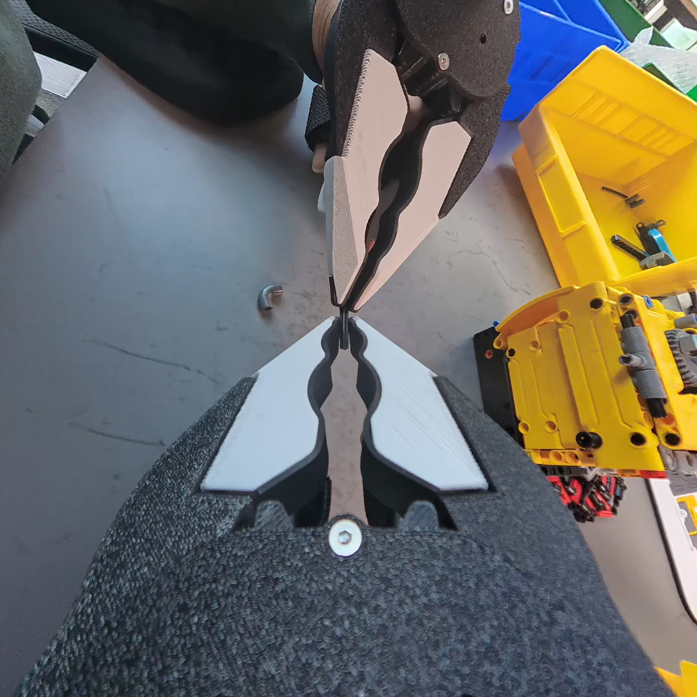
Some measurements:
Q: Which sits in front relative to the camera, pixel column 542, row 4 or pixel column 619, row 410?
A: Checking pixel column 542, row 4 against pixel column 619, row 410, the one with less depth is pixel column 619, row 410.
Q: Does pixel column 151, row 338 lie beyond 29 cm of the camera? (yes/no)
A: no
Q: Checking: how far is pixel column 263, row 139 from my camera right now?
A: In this image, the depth of pixel column 263, row 139 is roughly 21.6 cm.
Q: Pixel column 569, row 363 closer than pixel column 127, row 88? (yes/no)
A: yes
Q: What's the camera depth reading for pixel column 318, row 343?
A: By my estimate, pixel column 318, row 343 is 11.3 cm from the camera.
